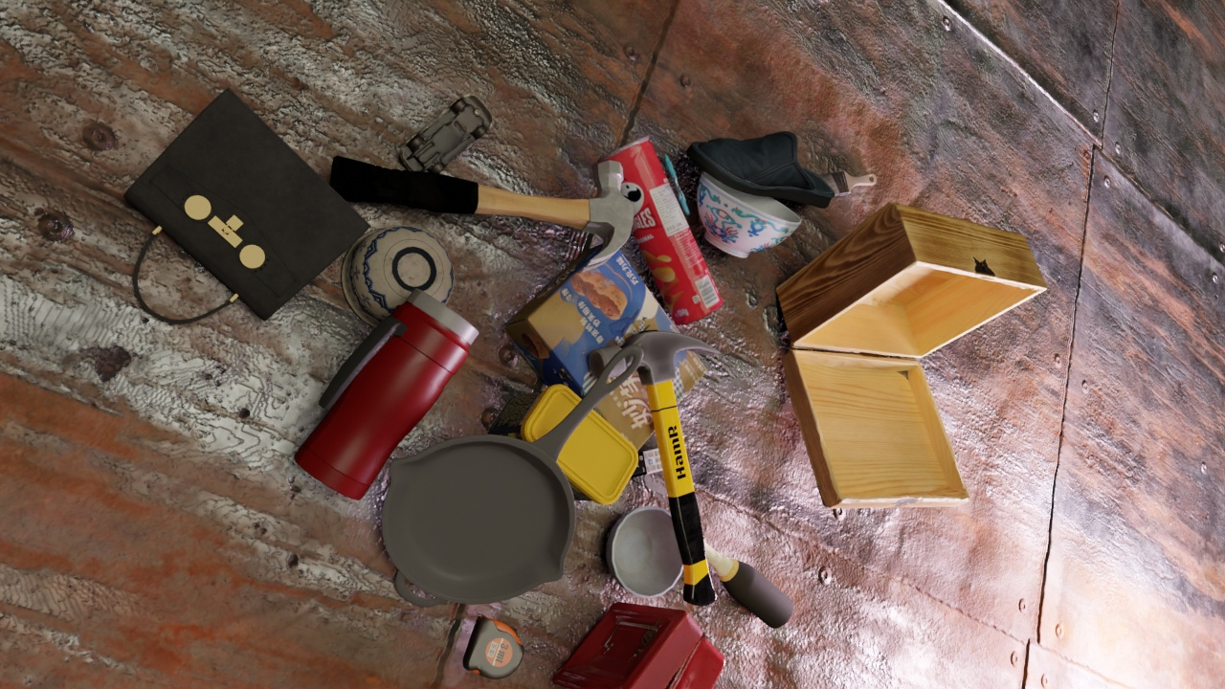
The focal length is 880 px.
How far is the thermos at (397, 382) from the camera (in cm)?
84.3
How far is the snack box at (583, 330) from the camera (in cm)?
103.5
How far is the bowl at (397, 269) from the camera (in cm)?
91.6
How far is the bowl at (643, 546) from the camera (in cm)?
104.1
